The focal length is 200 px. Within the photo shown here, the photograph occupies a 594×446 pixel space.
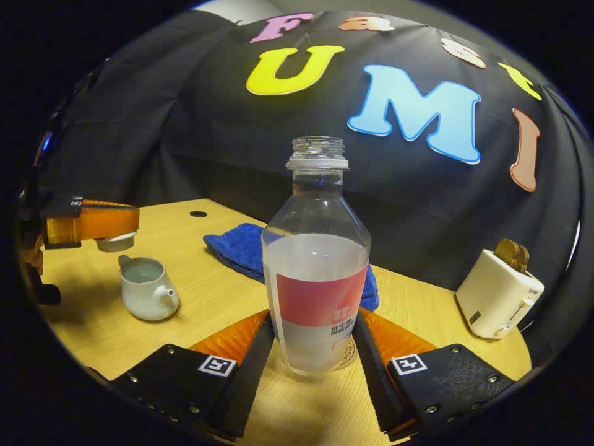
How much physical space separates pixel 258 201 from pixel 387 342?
585 millimetres

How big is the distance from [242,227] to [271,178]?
0.201 meters

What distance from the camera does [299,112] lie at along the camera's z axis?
19.65 inches

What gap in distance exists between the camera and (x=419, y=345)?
6.7cm

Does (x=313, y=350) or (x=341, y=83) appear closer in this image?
(x=313, y=350)

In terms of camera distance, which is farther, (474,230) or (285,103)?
(285,103)

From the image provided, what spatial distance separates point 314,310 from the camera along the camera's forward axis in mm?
85

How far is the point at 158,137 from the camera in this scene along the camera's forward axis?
0.654m

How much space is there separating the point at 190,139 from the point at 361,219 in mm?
770

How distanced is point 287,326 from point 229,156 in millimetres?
660

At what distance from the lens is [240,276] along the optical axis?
331mm

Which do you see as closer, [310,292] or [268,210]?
[310,292]

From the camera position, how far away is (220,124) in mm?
609

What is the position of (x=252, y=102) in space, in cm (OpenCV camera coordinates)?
(-15.8, -46.0, 54.5)

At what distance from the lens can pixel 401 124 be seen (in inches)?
15.55

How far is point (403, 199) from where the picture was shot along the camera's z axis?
17.19 inches

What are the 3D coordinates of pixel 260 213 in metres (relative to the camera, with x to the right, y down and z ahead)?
(-0.118, -0.035, 0.627)

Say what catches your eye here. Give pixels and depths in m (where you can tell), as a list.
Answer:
- round coaster (349,356): 0.183 m
- white toaster (499,291)
- lid (117,240)
- pale teapot (146,291)
